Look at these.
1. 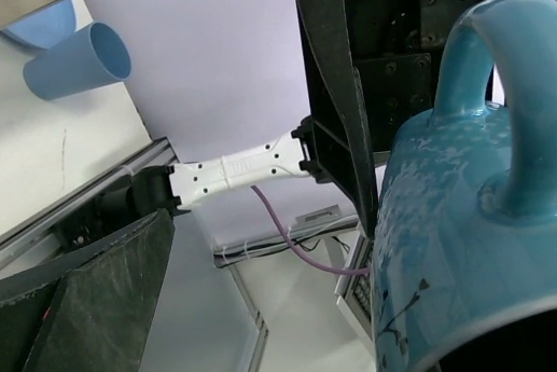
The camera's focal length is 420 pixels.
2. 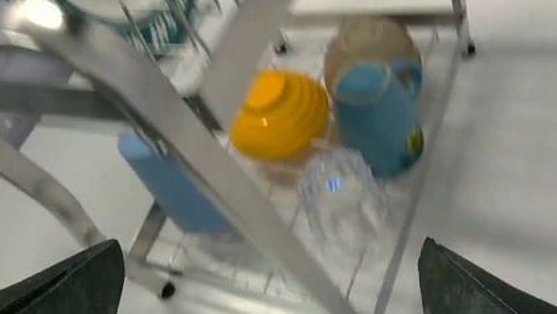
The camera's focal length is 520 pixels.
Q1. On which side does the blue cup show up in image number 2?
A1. right

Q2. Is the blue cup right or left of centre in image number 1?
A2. left

